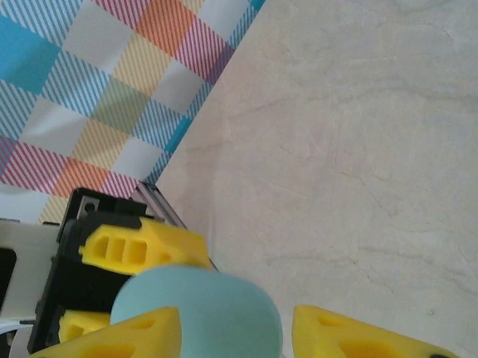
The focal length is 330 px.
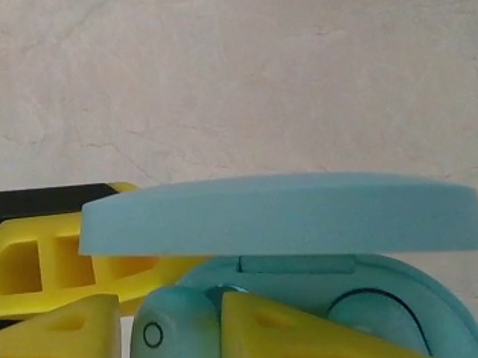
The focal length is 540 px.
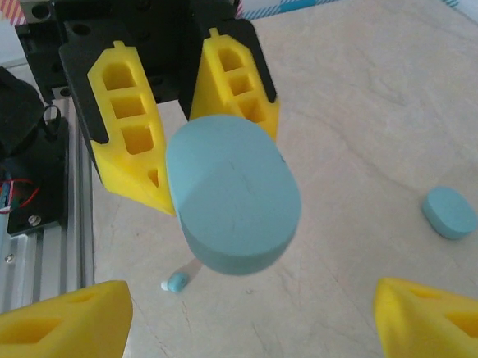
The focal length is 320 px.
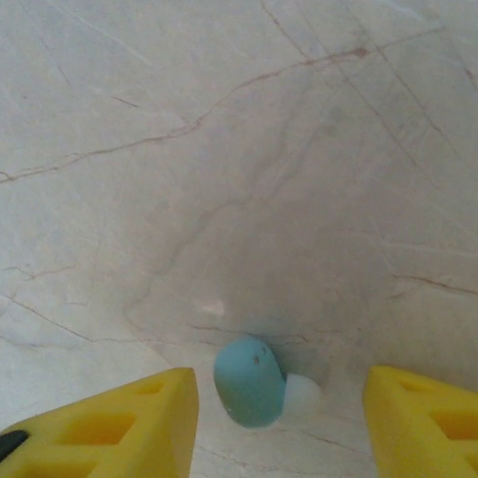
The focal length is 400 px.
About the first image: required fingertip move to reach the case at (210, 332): left: 0.8 cm, down: 1.2 cm, forward: 0.7 cm
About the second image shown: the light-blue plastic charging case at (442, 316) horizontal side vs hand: right
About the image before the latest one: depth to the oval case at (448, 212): 35.1 cm
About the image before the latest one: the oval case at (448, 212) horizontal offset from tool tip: right: 22.0 cm
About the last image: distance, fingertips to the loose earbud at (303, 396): 0.6 cm
